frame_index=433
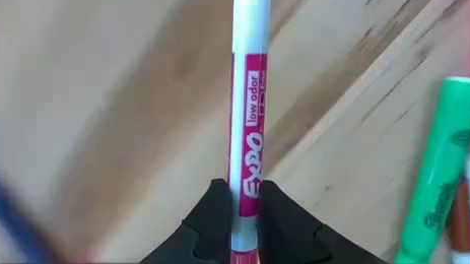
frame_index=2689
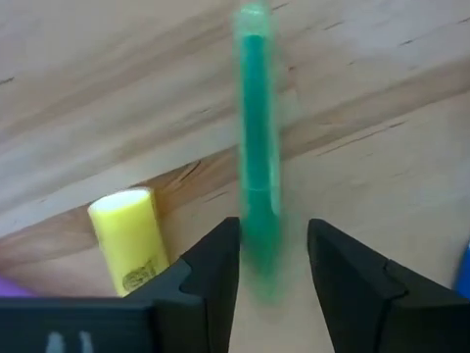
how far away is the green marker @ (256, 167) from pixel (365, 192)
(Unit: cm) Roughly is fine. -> Roughly 4 cm.
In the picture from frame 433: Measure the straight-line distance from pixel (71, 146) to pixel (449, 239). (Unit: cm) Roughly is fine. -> Around 22 cm, point to point.
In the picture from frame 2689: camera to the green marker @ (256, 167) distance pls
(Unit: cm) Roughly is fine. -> It's roughly 11 cm from the lens.
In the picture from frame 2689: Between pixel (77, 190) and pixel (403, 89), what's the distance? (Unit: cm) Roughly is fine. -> My estimate is 11 cm.
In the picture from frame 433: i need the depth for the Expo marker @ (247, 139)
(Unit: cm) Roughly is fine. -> Around 9 cm.
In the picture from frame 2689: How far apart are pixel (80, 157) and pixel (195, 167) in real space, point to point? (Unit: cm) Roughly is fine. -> ~4 cm
